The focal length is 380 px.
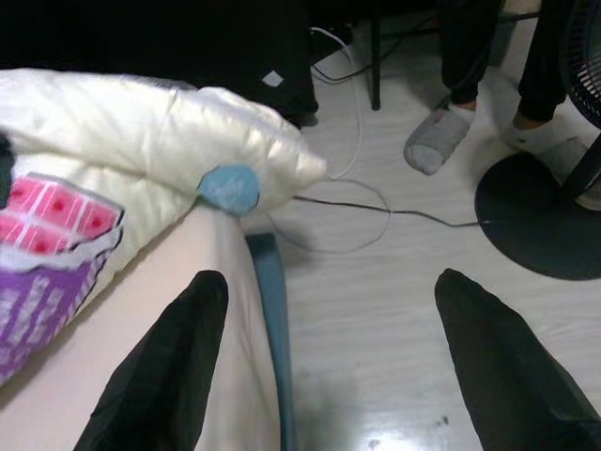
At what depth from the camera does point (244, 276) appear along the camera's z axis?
0.431m

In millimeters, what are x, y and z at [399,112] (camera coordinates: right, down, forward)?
(265, -310, 1038)

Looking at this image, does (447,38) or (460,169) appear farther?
(460,169)

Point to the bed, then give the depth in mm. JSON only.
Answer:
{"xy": [246, 376], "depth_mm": 366}

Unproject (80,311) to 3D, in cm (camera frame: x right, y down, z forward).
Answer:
(-19.2, 7.4, 32.8)

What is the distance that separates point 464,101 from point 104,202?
2.736 feet

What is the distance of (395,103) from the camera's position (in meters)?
1.055

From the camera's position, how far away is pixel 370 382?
698mm

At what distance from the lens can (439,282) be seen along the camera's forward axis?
10.6 centimetres

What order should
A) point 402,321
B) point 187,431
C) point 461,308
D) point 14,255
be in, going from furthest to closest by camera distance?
1. point 402,321
2. point 14,255
3. point 461,308
4. point 187,431

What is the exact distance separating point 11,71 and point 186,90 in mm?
143

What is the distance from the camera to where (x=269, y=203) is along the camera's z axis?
449mm

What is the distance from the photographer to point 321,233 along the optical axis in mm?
874

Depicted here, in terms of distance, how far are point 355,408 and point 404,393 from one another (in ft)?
0.301

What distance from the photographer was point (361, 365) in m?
0.716

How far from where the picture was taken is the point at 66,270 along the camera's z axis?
0.296 m

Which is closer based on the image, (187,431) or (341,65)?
(187,431)

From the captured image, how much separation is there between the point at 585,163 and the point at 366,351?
54.4 cm
